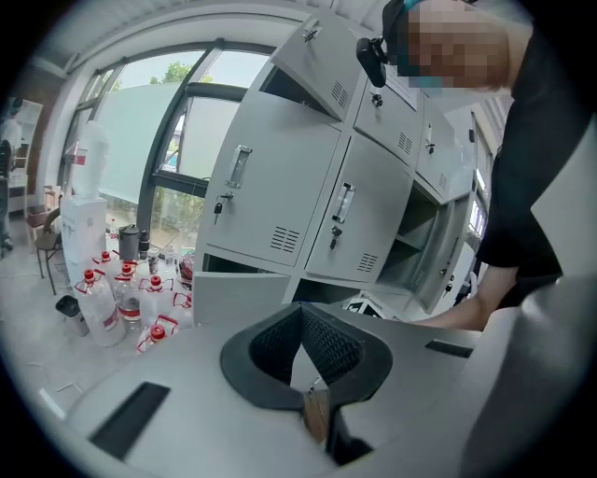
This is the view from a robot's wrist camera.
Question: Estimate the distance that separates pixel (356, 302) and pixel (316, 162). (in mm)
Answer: about 506 millimeters

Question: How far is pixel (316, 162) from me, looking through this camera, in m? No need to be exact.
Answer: about 0.35 meters

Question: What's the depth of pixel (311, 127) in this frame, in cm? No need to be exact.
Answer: about 33 centimeters

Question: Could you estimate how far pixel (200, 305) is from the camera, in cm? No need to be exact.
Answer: about 28 centimeters

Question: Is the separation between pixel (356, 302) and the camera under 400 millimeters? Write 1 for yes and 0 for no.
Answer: 0

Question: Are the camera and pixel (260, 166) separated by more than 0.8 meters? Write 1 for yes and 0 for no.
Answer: 0

